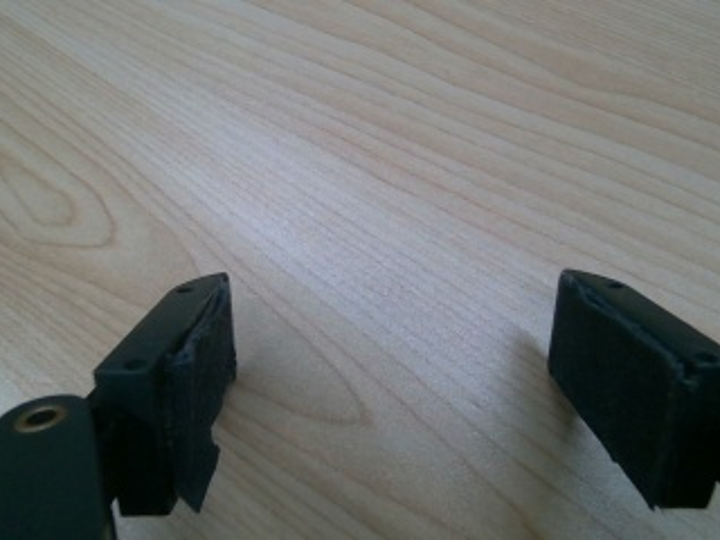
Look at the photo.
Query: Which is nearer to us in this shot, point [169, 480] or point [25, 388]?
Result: Point [169, 480]
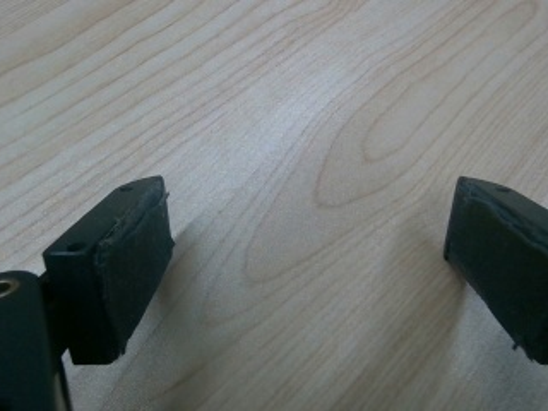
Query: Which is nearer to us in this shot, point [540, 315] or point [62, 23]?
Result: Point [540, 315]
